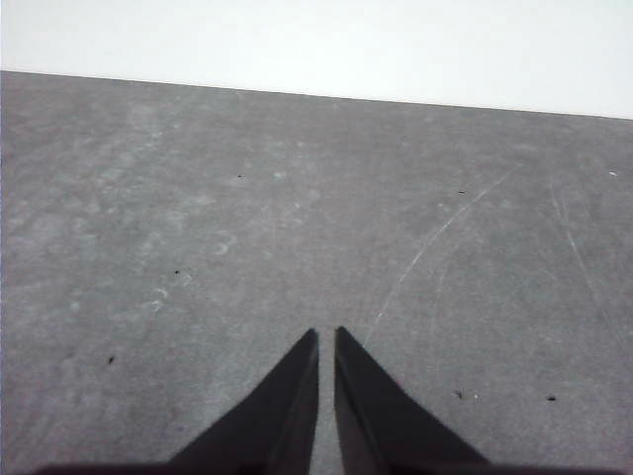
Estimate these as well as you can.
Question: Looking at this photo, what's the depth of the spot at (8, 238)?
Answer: about 13.4 inches

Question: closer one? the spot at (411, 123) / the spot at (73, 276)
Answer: the spot at (73, 276)

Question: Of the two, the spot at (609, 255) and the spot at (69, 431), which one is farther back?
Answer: the spot at (609, 255)

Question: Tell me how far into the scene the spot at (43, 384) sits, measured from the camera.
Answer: about 9.3 inches

